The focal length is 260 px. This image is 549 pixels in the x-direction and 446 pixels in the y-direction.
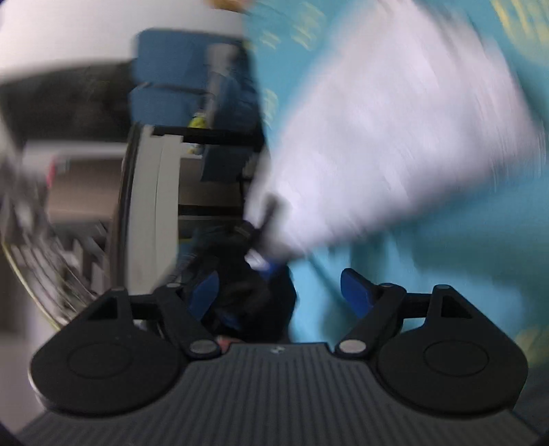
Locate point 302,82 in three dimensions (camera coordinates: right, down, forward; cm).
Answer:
(3.6, -20.7, 36.6)

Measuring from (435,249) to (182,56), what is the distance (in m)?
1.439

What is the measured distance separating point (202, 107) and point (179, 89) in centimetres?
26.6

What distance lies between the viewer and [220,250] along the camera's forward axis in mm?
201

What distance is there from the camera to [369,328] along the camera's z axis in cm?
6.5

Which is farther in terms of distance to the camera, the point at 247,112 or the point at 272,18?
the point at 247,112

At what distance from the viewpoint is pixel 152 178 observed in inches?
30.39

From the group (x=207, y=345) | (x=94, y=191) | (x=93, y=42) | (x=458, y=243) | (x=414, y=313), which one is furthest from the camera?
(x=94, y=191)

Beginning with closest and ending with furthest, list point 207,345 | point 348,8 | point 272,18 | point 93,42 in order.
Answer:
1. point 207,345
2. point 348,8
3. point 272,18
4. point 93,42

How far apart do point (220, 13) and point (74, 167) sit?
1.740 meters

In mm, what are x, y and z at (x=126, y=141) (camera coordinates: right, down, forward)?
(-1232, -581, 1738)

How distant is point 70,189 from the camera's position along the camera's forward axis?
62.17 inches

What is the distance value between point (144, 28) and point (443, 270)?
151.5 cm

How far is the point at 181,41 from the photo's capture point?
1.049 m

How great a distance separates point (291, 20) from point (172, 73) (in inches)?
42.16

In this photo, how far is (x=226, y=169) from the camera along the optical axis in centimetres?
137.1

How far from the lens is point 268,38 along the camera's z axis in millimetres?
519

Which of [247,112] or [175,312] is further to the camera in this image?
[247,112]

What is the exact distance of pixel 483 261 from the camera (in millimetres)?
125

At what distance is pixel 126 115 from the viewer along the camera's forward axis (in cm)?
151.8

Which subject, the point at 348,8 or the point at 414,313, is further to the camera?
the point at 348,8

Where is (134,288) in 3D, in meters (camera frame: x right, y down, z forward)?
(-0.402, 0.208, 0.605)

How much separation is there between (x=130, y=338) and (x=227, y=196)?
6.865ft
